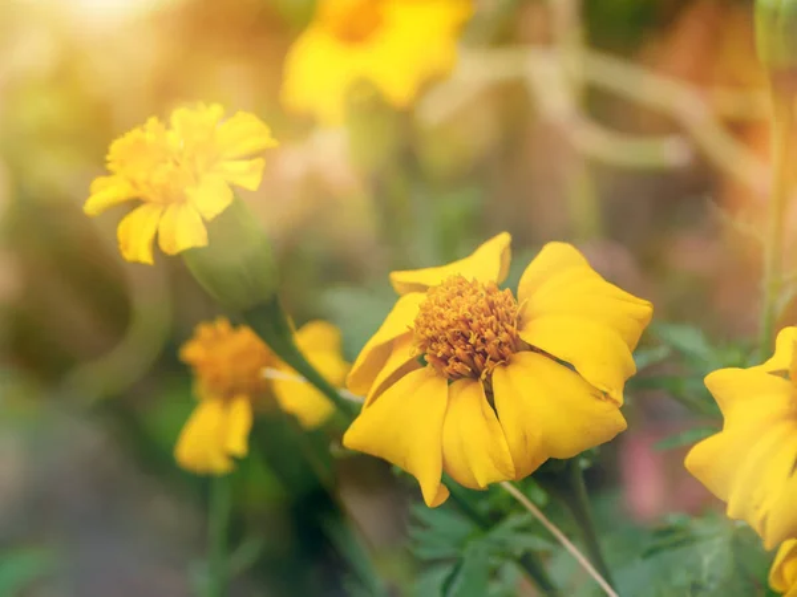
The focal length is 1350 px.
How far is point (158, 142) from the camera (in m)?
0.196
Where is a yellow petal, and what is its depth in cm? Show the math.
Pixel: (581, 317)
Opposite edges: (533, 260), (631, 374)
Apparent size = √((631 − 533)² + (374 − 260)²) = 150 px
Real size ≈ 2.0 cm
Distance = focal length × real size / apparent size = 1350 × 2.0 / 150 = 18.0 cm
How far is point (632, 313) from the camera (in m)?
0.176
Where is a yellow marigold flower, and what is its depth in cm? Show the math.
Pixel: (496, 368)
Opposite edges: (344, 437), (650, 304)
Apparent size = √((650 − 344)² + (437 − 304)²) = 334 px
Real size ≈ 4.4 cm
Distance = focal length × real size / apparent size = 1350 × 4.4 / 334 = 17.8 cm
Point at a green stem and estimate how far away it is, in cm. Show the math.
Pixel: (777, 214)
Opposite edges: (764, 357), (785, 92)
Apparent size = √((785 − 764)² + (357 − 92)²) = 266 px
Real size ≈ 4.1 cm
Distance = focal length × real size / apparent size = 1350 × 4.1 / 266 = 20.8 cm
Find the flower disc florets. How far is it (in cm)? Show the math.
Pixel: (466, 328)
Opposite edges: (415, 337), (517, 319)
Apparent size = √((517 − 415)² + (337 − 319)²) = 104 px
Real size ≈ 1.4 cm
Distance = focal length × real size / apparent size = 1350 × 1.4 / 104 = 18.2 cm
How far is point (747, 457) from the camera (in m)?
0.169
